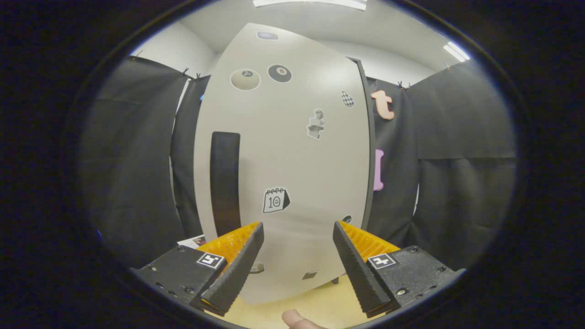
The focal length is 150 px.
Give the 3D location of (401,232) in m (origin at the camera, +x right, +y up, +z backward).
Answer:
(0.887, -0.598, -0.924)

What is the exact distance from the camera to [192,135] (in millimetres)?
829

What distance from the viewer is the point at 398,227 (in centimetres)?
92.8

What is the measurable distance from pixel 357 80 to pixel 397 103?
92.2cm

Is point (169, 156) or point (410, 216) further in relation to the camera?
point (410, 216)

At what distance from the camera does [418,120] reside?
841 millimetres

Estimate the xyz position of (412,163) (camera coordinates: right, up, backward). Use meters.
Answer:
(0.891, 0.063, -0.906)

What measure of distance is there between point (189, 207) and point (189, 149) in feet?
1.529

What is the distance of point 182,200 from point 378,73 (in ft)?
6.391

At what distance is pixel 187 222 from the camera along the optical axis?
2.712 ft

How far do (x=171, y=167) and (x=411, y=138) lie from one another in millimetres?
1827

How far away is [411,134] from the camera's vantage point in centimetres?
89.5

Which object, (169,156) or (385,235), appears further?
(385,235)

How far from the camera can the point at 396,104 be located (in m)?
0.885

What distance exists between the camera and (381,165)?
90.9 centimetres

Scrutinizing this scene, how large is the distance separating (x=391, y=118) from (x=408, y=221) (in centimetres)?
97.0

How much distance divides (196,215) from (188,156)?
464mm

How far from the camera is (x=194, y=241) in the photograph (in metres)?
0.542

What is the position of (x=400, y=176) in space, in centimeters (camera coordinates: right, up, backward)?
(76.7, -4.8, -91.5)

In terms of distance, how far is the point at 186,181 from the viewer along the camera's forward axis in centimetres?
81.9
